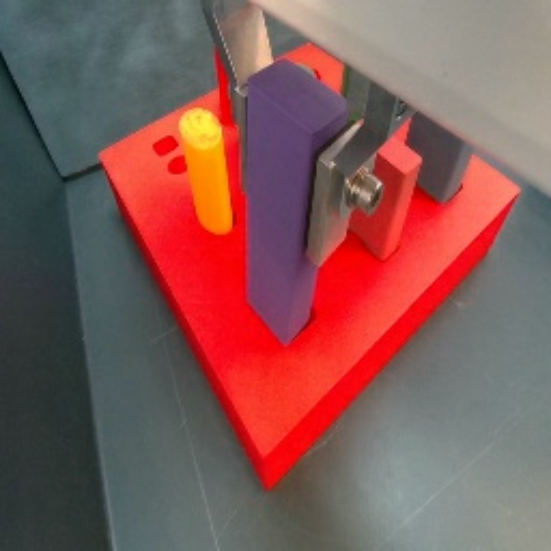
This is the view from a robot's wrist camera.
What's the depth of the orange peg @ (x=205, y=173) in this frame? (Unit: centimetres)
Approximately 19.7 centimetres.
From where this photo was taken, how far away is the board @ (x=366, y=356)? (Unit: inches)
Approximately 7.4 inches.
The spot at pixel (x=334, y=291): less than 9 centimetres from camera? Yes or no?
No.
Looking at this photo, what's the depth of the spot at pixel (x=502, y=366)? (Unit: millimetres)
Approximately 228 millimetres.
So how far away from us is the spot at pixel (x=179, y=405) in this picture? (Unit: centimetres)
Approximately 22.3 centimetres.
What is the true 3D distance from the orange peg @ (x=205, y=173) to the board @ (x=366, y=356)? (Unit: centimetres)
Approximately 12.1 centimetres.
